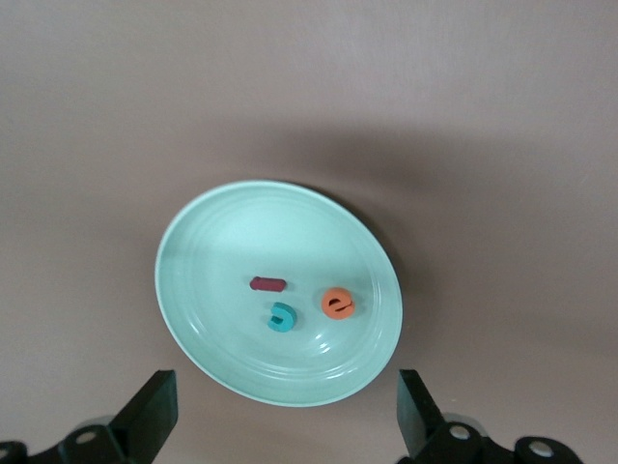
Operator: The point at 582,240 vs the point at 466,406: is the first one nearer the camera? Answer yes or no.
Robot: Yes
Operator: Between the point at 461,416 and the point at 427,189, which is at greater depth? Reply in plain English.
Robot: Of the point at 461,416 and the point at 427,189, the camera is farther from the point at 461,416.
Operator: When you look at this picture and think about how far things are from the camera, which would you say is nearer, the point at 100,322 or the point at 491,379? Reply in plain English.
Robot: Of the point at 100,322 and the point at 491,379, the one in front from the camera's view is the point at 491,379.
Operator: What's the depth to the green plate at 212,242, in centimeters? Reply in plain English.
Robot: The z-distance from the camera to the green plate at 212,242 is 30.0 cm.
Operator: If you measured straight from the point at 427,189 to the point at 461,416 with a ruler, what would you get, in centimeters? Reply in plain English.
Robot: Going straight from the point at 427,189 to the point at 461,416 covers 20.4 cm.
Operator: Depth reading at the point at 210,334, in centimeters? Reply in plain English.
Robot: The distance between the lens and the point at 210,334 is 32.9 cm.
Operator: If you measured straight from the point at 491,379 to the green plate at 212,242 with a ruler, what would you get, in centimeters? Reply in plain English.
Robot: The vector from the point at 491,379 to the green plate at 212,242 has a length of 25.2 cm.
